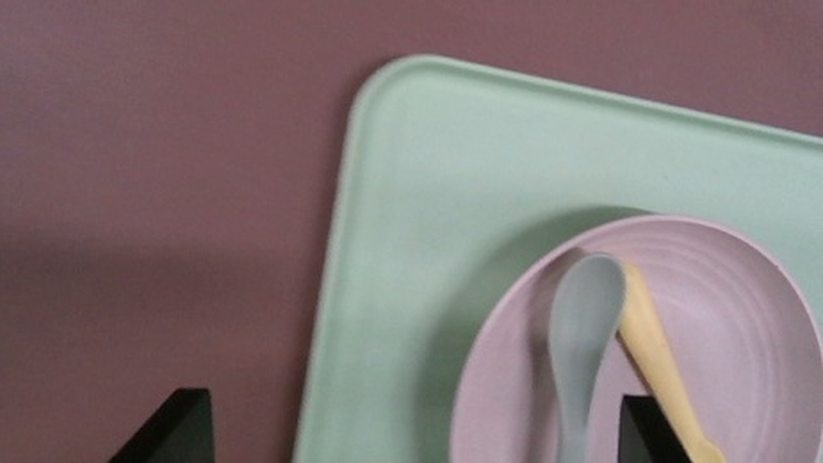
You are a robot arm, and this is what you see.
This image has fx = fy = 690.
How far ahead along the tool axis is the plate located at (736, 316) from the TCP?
17.5cm

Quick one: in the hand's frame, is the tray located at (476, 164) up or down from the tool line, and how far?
up: 5.2cm

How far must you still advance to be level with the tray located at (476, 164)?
15.8cm

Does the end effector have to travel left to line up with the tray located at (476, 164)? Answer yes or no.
no

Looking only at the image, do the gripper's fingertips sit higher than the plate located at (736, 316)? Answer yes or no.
no

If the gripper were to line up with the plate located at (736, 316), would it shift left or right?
right

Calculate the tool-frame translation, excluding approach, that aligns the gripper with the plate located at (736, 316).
right: 14.7cm, then down: 2.5cm

